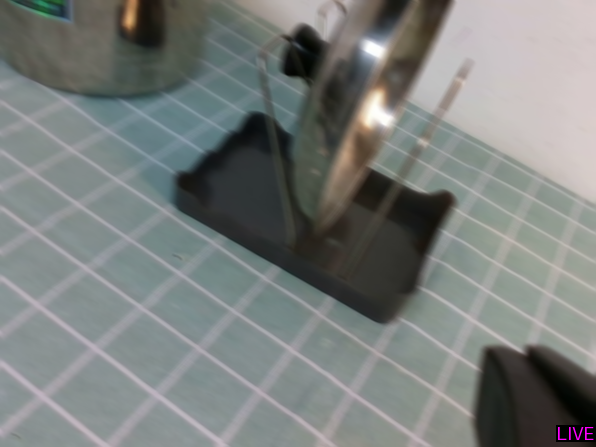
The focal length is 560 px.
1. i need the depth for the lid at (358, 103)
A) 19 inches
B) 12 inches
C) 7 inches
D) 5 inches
B
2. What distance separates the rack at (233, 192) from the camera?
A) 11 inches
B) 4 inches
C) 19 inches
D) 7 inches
C
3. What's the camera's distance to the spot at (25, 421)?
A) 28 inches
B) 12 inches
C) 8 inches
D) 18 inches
B
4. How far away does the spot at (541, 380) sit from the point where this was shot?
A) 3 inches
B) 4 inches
B
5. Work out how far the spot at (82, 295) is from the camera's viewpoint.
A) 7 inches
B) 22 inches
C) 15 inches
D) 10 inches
C
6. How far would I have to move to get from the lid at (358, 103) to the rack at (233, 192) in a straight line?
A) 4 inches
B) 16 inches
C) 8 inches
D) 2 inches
C
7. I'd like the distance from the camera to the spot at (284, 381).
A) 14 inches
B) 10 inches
A
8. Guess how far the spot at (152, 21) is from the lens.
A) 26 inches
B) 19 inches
B
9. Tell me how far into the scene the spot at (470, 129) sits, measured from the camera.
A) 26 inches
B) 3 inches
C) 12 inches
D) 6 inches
A
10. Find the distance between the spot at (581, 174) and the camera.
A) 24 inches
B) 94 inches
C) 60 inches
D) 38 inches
A
